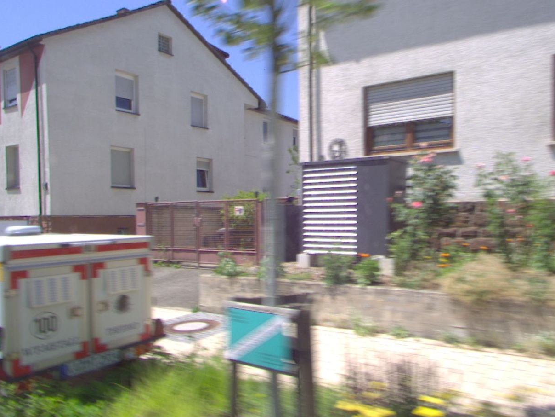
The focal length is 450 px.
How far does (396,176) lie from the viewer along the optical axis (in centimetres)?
657

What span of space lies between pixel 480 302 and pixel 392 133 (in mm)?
4536

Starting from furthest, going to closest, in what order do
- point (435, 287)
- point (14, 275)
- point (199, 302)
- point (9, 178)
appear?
point (9, 178)
point (199, 302)
point (435, 287)
point (14, 275)

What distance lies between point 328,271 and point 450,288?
1667 millimetres

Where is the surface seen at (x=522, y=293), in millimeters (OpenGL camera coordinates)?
(2519, -834, -4363)

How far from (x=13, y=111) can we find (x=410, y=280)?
54.3 ft

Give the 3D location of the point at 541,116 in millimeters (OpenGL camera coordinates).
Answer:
(4145, 1398, -6706)

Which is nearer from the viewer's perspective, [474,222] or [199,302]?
[474,222]

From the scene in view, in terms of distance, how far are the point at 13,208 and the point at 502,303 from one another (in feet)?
57.0

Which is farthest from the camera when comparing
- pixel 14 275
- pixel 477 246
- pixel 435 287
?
pixel 477 246

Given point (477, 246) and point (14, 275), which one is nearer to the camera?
point (14, 275)

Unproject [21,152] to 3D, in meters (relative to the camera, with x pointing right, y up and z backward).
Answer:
(-8.81, 1.85, -16.93)

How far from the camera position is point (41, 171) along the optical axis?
15.9 metres

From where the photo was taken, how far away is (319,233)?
708 cm

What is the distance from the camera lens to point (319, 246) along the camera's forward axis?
578 cm

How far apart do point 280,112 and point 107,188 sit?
1582cm

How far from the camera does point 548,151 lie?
663 centimetres

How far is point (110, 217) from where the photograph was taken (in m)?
17.3

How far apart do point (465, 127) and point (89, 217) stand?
44.4 ft

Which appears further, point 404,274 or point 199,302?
point 199,302

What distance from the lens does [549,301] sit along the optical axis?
4192 millimetres

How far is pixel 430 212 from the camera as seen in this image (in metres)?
5.54

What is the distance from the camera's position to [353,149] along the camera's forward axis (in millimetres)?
8785
